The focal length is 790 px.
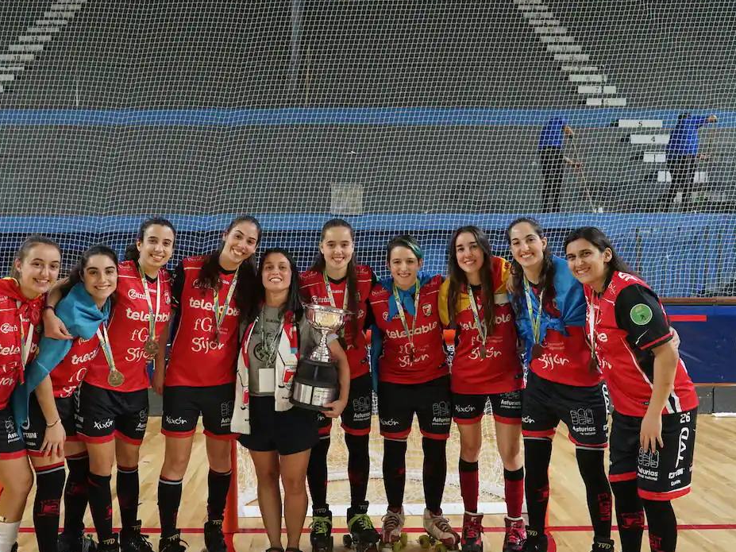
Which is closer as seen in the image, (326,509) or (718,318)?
(326,509)

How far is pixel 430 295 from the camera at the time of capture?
376 centimetres

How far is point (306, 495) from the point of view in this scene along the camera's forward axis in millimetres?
3518

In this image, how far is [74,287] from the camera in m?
3.22

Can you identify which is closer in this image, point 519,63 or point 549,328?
point 549,328

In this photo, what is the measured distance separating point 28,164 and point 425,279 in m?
7.69

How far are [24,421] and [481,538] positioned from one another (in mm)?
2155

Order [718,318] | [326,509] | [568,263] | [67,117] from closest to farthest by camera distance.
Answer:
1. [568,263]
2. [326,509]
3. [718,318]
4. [67,117]

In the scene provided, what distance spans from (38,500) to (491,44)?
9937 mm

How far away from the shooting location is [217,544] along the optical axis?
3.60 meters

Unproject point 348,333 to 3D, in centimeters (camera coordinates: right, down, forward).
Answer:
(-9, 27, 367)

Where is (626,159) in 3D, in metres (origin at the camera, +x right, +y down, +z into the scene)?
(3.30, -1.48, 10.22)

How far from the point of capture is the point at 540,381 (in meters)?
3.40

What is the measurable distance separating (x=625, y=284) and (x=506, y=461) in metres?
1.13

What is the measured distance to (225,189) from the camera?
995 cm

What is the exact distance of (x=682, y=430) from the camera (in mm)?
2893

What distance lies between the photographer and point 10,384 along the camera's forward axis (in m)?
2.99

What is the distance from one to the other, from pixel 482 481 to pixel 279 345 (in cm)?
222

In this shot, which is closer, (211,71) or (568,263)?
(568,263)

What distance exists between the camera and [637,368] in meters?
2.95

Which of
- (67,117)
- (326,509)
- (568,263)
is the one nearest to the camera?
(568,263)

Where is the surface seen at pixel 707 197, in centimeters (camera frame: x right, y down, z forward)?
(383, -88, 904)

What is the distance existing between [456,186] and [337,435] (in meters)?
4.63
